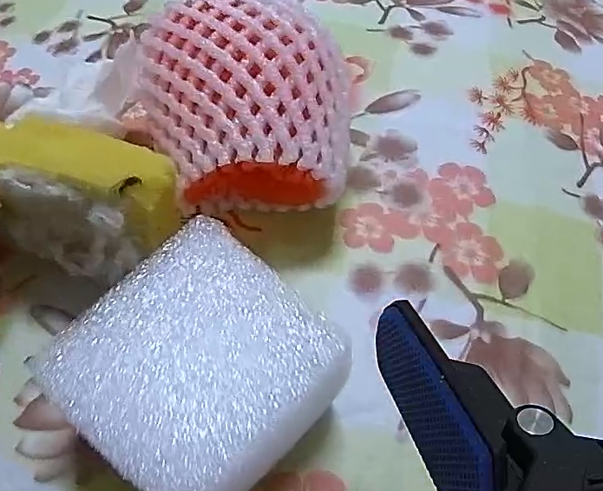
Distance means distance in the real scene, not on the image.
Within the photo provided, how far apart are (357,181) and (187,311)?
11.9cm

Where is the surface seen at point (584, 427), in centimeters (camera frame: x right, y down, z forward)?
(10.9, 7.0, 17.4)

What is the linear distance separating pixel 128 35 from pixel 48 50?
5.3 centimetres

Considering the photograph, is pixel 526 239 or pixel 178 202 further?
pixel 526 239

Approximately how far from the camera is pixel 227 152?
18.4 centimetres

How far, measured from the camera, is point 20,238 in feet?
0.63

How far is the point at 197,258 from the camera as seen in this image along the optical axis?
0.15 meters

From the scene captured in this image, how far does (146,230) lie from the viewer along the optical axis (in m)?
0.17

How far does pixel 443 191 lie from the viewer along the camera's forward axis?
0.23 m

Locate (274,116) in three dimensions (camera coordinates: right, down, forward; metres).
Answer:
(-0.009, -0.045, 0.184)

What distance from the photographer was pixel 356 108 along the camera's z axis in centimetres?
26.3

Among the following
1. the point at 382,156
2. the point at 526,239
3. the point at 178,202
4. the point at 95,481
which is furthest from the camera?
the point at 382,156

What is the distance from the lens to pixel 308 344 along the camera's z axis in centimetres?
13.9

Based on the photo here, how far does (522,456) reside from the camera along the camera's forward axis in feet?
0.26

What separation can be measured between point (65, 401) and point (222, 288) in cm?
5.3

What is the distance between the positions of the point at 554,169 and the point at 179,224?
0.18 metres

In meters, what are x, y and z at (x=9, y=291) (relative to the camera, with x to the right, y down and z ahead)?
(-0.119, 0.022, 0.198)

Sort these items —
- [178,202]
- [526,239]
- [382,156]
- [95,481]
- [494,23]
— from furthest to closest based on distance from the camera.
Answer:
[494,23]
[382,156]
[526,239]
[178,202]
[95,481]

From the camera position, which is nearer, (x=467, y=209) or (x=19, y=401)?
(x=19, y=401)

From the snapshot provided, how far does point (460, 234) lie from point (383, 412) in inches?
3.27

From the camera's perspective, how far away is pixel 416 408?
0.334 feet

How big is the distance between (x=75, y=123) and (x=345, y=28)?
7.06 inches

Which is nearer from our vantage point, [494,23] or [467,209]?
[467,209]
